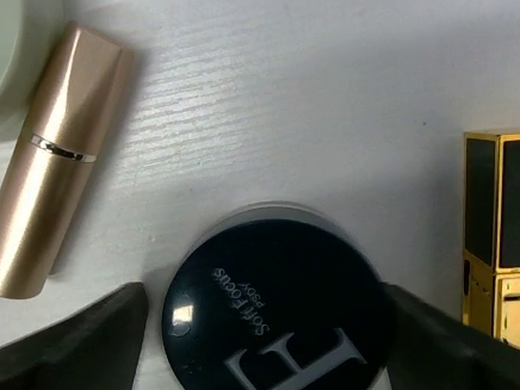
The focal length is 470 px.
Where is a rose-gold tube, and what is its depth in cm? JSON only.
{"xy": [85, 80], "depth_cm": 12.1}
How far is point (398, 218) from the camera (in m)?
0.144
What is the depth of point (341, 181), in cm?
14.2
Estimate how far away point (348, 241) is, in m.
0.124
